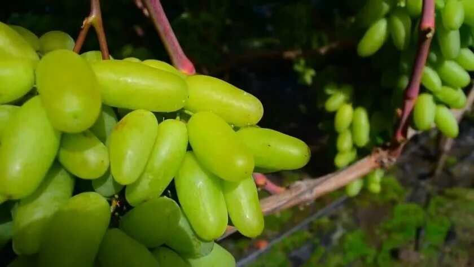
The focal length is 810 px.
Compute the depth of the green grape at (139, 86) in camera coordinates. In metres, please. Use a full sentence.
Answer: In camera coordinates, the green grape at (139, 86) has a depth of 0.259 metres.
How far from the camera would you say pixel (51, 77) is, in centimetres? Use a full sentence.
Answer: From the viewpoint of this photo, pixel (51, 77) is 24.9 centimetres away.
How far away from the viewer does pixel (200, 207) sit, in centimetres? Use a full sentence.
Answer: Pixel (200, 207) lies at roughly 26.6 centimetres from the camera.
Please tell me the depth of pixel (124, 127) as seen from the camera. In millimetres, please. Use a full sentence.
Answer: The range from the camera to pixel (124, 127) is 258 millimetres.
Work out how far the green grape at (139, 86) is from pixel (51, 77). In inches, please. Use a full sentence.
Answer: The green grape at (139, 86) and pixel (51, 77) sit about 1.1 inches from each other.
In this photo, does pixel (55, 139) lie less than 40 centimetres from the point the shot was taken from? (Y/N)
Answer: Y
